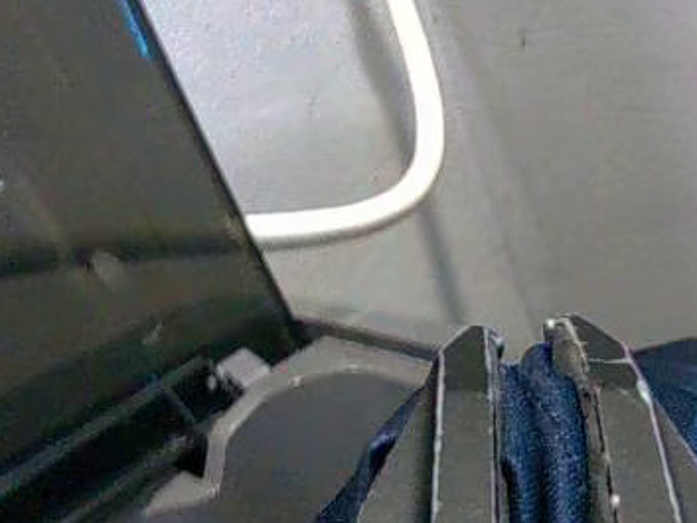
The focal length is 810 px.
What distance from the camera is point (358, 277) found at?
0.71 meters

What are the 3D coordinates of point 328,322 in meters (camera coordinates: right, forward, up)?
(-0.010, 0.443, -0.033)

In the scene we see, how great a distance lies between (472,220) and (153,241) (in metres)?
0.43

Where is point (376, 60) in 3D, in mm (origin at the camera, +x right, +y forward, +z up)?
(25, 695, 174)

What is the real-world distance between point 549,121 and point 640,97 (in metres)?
0.12

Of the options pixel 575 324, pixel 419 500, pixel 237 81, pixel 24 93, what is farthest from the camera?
pixel 237 81

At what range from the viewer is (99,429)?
0.38 m

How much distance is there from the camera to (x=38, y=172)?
1.194 ft

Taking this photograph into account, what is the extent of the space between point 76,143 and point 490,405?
1.052 feet

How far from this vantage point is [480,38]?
765mm

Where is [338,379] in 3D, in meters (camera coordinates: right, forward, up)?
(-0.004, 0.405, -0.058)

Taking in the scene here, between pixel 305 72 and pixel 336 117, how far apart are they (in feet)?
0.15

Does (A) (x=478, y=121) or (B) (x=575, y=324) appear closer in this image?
(B) (x=575, y=324)

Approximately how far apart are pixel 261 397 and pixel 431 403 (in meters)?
0.32

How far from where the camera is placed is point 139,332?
396 millimetres

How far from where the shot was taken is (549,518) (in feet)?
0.26

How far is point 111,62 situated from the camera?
0.38 meters

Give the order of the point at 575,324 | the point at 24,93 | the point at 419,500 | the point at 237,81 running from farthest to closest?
the point at 237,81 > the point at 24,93 > the point at 575,324 > the point at 419,500

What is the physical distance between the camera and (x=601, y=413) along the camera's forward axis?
3.39 inches

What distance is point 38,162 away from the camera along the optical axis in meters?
0.36

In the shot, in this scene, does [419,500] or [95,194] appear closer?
[419,500]
